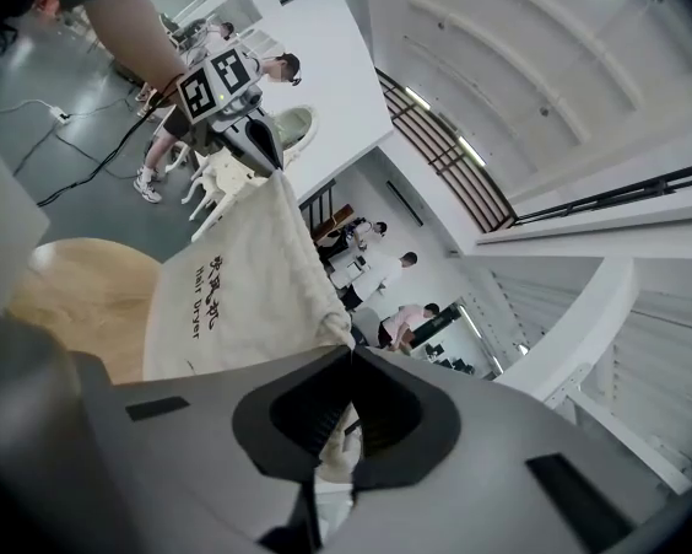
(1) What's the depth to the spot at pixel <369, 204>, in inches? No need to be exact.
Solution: 152 in
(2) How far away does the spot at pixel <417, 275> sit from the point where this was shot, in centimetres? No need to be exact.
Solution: 401 cm
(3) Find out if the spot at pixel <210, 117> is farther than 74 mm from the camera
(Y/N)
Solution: Y
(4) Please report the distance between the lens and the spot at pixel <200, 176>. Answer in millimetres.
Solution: 1664 mm
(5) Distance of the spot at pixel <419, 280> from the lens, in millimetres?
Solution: 4024 mm
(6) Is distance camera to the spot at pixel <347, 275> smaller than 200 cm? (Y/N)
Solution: N
